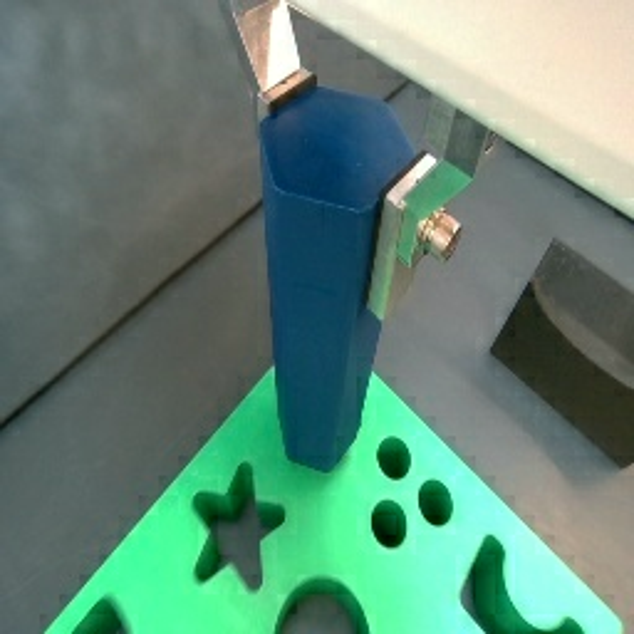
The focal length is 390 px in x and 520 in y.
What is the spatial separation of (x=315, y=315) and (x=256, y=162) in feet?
1.057

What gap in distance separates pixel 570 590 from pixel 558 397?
13.1 centimetres

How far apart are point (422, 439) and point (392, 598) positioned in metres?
0.076

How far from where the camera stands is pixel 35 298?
11.94 inches

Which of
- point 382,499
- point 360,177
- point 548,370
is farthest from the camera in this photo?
point 548,370

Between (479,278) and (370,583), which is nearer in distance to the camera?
(370,583)

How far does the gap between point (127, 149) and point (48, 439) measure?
190 mm

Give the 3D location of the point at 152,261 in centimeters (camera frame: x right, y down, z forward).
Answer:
(-14.7, -4.1, 36.2)

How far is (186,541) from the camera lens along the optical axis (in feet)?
0.737

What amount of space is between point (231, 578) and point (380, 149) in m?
0.188

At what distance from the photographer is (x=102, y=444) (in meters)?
0.299

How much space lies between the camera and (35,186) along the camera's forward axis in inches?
11.58

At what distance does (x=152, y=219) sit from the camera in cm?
35.7

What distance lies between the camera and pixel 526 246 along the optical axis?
16.12 inches

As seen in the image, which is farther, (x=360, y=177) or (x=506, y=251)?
(x=506, y=251)

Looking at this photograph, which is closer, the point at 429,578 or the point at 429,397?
the point at 429,578

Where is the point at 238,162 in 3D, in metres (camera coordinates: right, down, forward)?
(-0.075, -0.126, 0.412)

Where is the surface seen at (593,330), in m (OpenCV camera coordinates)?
(0.260, 0.007, 0.352)

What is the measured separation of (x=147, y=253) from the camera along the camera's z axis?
0.358m

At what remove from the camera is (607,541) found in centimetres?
27.8

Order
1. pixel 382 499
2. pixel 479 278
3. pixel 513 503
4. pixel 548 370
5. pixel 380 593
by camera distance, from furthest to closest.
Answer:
pixel 479 278 > pixel 548 370 > pixel 513 503 > pixel 382 499 > pixel 380 593

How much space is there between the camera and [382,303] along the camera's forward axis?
0.127m

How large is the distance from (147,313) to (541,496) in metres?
0.347
